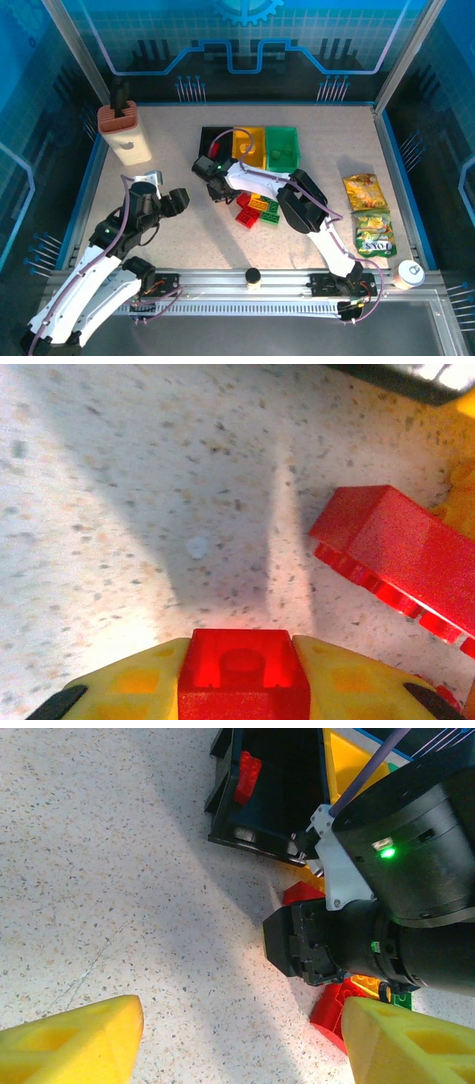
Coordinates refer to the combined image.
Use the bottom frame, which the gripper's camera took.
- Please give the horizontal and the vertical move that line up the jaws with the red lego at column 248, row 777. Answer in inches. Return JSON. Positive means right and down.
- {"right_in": 0.2, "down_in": -2.1}
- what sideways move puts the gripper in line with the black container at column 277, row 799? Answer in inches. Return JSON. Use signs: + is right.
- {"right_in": 1.8}
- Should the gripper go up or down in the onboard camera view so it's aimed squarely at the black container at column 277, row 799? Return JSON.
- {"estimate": "up"}
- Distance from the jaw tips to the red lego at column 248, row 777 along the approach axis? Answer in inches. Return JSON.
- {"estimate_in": 12.3}
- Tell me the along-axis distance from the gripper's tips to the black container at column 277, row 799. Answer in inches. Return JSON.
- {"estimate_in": 13.7}
